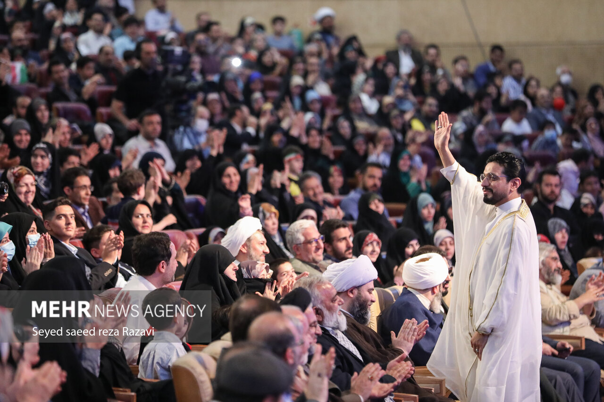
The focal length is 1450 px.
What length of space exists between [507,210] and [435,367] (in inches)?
36.7

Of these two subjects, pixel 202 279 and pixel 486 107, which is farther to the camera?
pixel 486 107

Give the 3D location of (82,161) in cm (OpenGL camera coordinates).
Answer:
(-197, 35, -1299)

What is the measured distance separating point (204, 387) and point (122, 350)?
4.53 ft

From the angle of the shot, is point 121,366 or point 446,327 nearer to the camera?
point 121,366

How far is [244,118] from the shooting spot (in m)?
16.7

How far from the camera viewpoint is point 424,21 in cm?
2442

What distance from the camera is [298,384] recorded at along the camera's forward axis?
536 cm

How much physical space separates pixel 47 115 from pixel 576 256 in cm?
519

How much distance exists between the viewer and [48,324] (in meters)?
5.71

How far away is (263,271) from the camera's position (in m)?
8.37

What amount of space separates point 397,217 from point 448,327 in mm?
7542

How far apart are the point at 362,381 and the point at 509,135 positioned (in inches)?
515

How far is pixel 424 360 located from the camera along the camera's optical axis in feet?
26.2

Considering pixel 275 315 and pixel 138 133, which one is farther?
pixel 138 133

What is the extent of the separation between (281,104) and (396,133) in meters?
1.55

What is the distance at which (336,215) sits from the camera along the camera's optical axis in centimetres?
1262

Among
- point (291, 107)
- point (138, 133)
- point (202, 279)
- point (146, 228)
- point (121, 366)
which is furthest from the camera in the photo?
point (291, 107)

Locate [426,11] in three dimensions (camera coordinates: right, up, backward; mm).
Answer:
(2103, 3195, -24422)

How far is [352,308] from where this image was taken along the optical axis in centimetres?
754

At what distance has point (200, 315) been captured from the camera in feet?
23.2

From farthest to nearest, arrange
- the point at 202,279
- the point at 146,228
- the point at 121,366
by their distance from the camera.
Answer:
the point at 146,228 > the point at 202,279 > the point at 121,366

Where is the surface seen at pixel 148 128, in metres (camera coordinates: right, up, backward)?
(-1.43, 0.68, -13.57)
